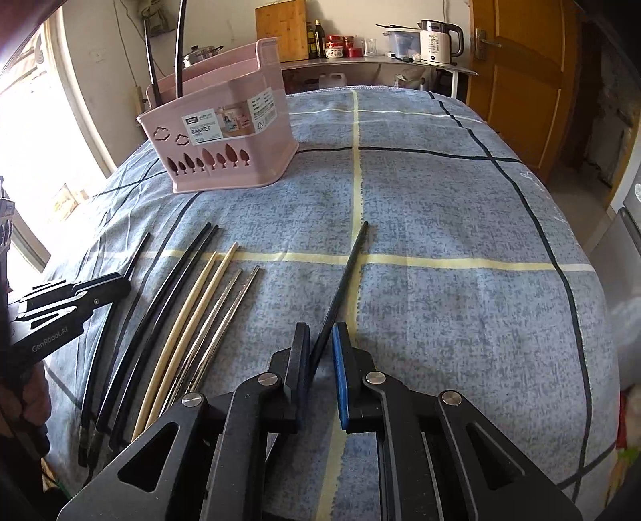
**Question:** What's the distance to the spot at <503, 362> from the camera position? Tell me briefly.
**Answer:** 9.9 centimetres.

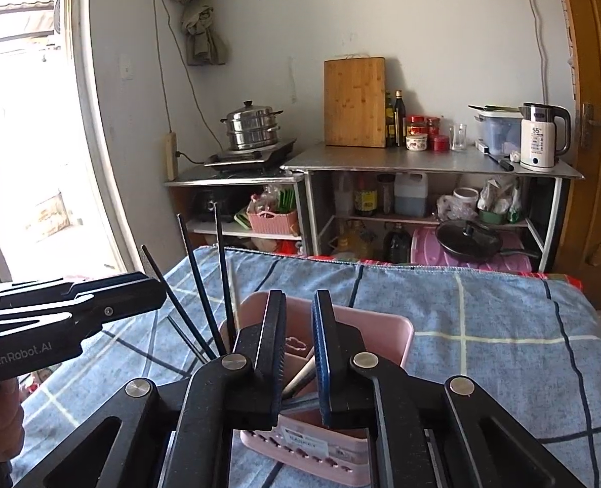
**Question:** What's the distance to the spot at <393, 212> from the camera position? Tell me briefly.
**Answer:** 146.3 centimetres.

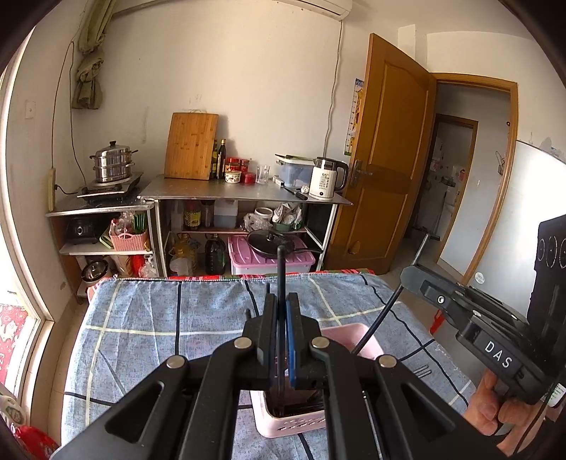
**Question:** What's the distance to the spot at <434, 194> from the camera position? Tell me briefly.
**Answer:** 292.7 centimetres.

